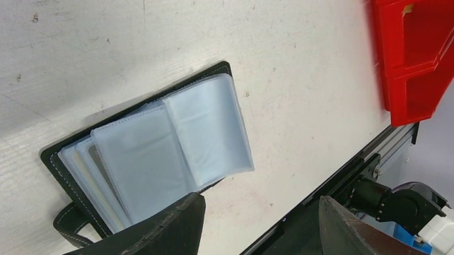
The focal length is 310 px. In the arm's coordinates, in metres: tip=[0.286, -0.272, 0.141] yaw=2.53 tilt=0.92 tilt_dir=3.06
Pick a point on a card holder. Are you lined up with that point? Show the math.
Card holder: at (83, 206)
Where the gripper would land if lowered straight down: (141, 139)
Gap right in the picture: about -0.046 m
Gap up in the picture: about -0.039 m
Picture right, in the arm's axes = (cos(yaw), sin(yaw)) = (cos(2.53), sin(2.53)) = (-0.819, 0.574)
Picture up, in the arm's axes = (-sin(yaw), cos(yaw)) = (-0.574, -0.819)
Move = gap right * picture right + gap up * picture up = -0.046 * (-0.819, 0.574) + (-0.039) * (-0.574, -0.819) = (0.060, 0.006) m
Goal = tip + move = (0.286, -0.272) + (0.060, 0.006) = (0.346, -0.266) m
Length of the move = sqrt(0.060^2 + 0.006^2) = 0.060 m
Lined up (within 0.02 m)? 0.060 >= 0.02, so no
